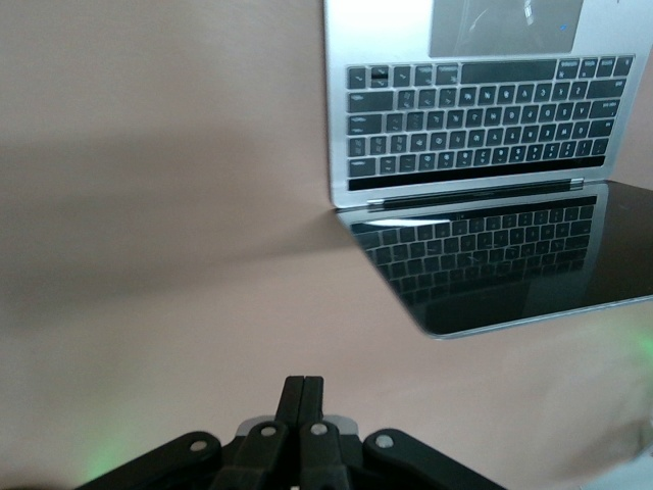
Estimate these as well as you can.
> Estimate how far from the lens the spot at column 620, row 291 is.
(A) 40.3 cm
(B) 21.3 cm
B
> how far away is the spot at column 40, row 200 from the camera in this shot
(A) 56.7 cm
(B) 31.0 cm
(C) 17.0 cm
B
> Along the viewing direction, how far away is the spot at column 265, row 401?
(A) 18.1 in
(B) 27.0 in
A
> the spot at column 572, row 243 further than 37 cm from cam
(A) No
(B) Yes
A
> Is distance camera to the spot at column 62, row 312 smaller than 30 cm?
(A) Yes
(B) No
B
